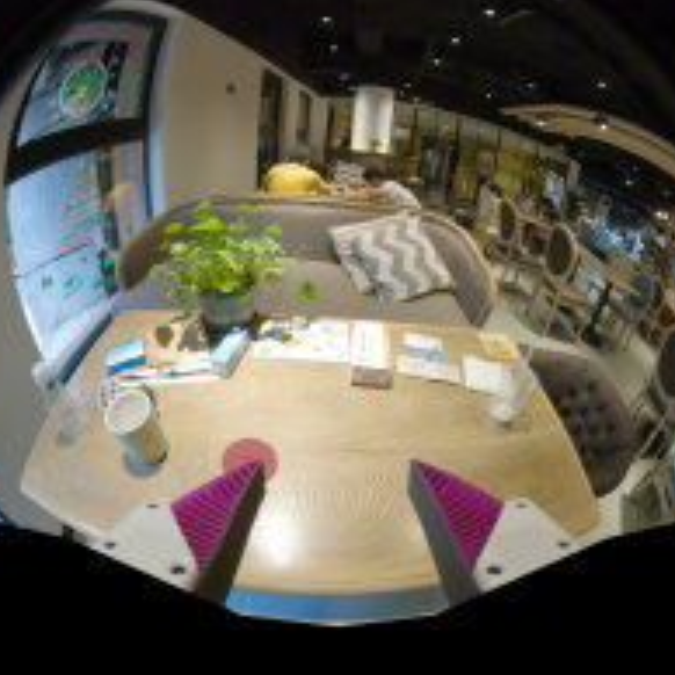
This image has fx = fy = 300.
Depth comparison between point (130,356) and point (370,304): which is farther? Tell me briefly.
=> Farther: point (370,304)
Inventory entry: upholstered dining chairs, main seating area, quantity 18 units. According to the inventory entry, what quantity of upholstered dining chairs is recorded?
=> 18 units
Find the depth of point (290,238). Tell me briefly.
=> Approximately 60.6 in.
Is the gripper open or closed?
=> The gripper is open.
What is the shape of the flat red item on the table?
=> Round, like a disc
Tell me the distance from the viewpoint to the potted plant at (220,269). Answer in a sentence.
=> That's 22.2 in.
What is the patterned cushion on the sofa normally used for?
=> Supporting the back while sitting
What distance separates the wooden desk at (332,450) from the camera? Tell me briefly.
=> Roughly 18.3 in from the viewpoint.
